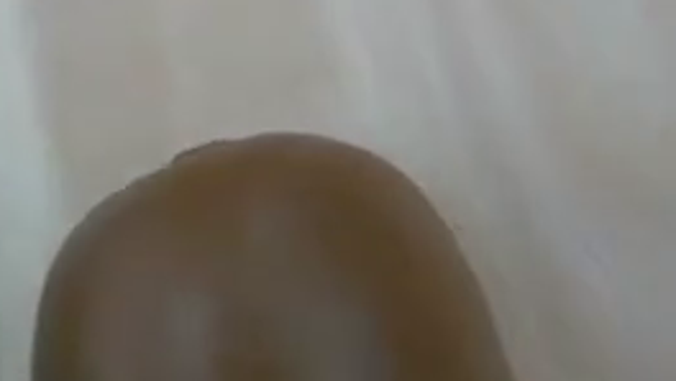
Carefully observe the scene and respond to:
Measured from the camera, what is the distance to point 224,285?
0.081 metres

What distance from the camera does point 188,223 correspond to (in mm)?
85

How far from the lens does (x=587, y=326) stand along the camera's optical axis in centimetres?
12.1

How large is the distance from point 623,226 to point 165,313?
7.0 cm

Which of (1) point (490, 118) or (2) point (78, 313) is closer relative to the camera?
(2) point (78, 313)

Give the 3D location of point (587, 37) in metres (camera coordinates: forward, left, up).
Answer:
(0.126, -0.033, 0.021)

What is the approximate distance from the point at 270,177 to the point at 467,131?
0.045m

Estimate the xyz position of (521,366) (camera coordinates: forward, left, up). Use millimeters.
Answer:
(122, -25, -25)

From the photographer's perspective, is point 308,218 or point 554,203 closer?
point 308,218

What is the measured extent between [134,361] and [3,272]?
6.4 centimetres

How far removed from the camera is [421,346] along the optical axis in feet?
0.277

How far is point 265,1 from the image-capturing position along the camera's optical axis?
0.131 meters

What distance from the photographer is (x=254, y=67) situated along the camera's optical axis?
131 millimetres

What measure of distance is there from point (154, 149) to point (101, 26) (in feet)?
0.074

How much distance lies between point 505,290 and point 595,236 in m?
0.014

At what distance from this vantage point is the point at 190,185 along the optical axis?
3.49 inches

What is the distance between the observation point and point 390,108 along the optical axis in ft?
0.419

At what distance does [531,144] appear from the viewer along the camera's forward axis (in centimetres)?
12.5

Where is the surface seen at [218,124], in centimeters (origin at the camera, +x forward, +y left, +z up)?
(13.0, 1.9, 1.0)
